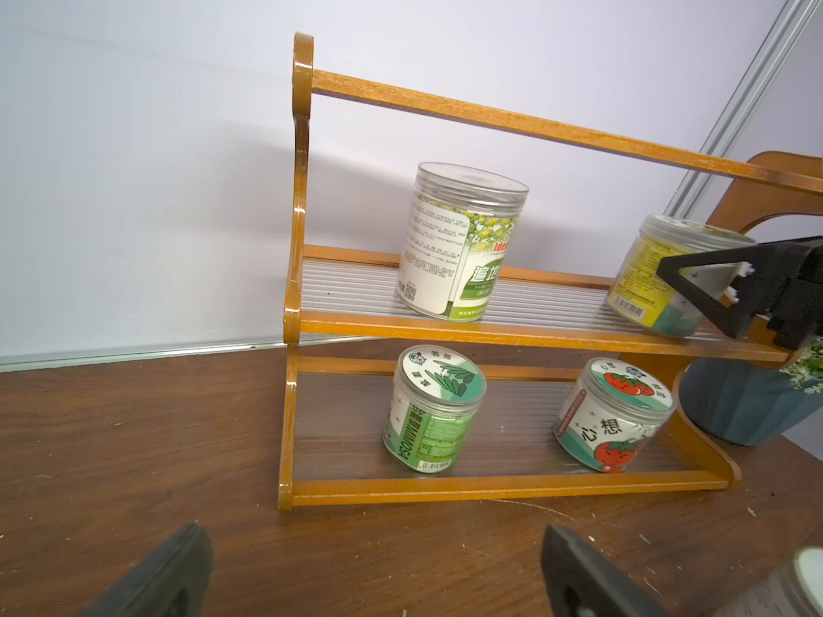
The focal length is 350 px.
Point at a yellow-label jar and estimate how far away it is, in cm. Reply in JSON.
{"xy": [643, 296], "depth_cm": 33.0}
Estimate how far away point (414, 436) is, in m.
0.32
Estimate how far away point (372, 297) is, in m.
0.30
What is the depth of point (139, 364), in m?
0.42
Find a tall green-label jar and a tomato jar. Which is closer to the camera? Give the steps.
Tall green-label jar: at (468, 204), depth: about 24.1 cm
Tomato jar: at (619, 405), depth: about 33.3 cm
Depths: 24.1 < 33.3
Answer: tall green-label jar
